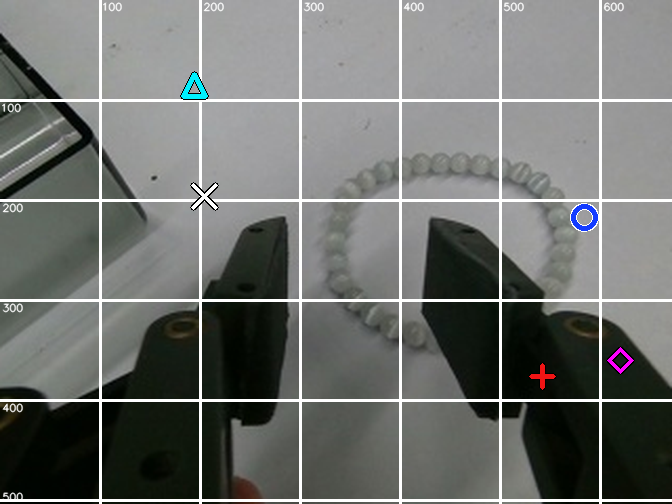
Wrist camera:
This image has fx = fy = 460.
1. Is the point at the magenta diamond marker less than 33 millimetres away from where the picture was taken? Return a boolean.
false
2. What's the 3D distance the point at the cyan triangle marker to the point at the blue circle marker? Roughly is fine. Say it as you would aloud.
one hundred twenty-six millimetres
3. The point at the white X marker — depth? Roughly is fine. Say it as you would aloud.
one hundred thirty millimetres
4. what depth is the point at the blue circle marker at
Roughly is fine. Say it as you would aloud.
one hundred thirty millimetres
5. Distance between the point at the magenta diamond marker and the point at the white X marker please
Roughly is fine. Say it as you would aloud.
one hundred seven millimetres
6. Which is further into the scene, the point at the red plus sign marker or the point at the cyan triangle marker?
the point at the cyan triangle marker
